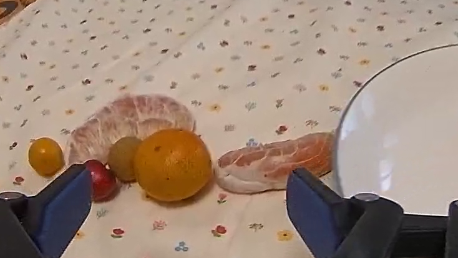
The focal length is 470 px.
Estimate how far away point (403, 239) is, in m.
0.08
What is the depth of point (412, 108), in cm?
25.8
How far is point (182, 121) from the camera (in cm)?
30.8
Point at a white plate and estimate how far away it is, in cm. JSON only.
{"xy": [412, 133], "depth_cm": 25.1}
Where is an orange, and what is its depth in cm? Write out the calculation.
Position in the image: (173, 164)
Endpoints: (138, 182), (206, 148)
Apparent span = √((206 − 138)² + (182 − 148)²) = 76 px
Actual span ≈ 4.2 cm
Depth = focal length × actual span ÷ apparent span = 470 × 4.2 ÷ 76 = 26.0 cm
